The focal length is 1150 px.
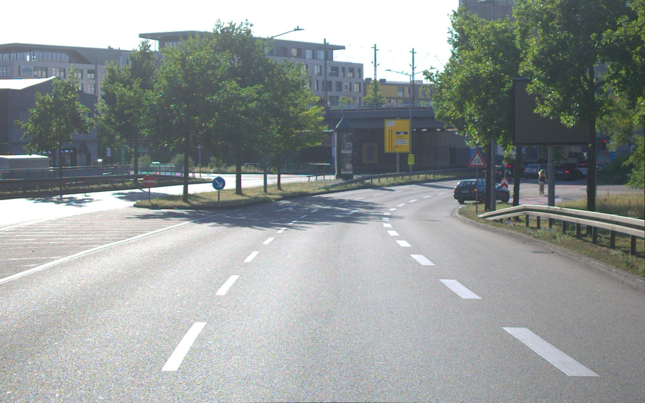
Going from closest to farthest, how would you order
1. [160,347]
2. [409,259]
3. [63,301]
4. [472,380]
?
[472,380] < [160,347] < [63,301] < [409,259]

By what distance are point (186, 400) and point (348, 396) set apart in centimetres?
118

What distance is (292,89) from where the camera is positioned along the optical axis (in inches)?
2632

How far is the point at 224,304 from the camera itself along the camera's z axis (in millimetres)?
14071

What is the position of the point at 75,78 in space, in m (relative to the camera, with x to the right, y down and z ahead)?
(-13.95, -6.72, 65.69)

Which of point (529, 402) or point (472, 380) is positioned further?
point (472, 380)

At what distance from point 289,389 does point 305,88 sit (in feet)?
193

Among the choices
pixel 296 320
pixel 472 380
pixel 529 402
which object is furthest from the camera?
pixel 296 320

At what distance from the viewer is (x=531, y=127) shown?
36716 millimetres

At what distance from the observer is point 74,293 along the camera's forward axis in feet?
49.6

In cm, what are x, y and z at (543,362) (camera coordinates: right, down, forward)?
(194, 142, 1002)

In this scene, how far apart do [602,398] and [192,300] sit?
23.3 ft

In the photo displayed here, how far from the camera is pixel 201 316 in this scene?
1269 centimetres

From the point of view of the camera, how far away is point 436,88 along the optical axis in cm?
5280

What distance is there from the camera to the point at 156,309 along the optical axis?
13.6 metres

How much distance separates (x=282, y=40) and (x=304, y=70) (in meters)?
2.22

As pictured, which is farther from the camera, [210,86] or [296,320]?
[210,86]

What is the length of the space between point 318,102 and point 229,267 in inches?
2226

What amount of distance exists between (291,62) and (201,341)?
5354cm

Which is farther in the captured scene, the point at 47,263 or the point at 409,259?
the point at 409,259

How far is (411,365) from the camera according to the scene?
380 inches

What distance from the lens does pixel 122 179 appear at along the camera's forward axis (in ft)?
243

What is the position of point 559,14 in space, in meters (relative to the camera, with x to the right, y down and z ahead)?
(5.97, -4.55, 28.73)
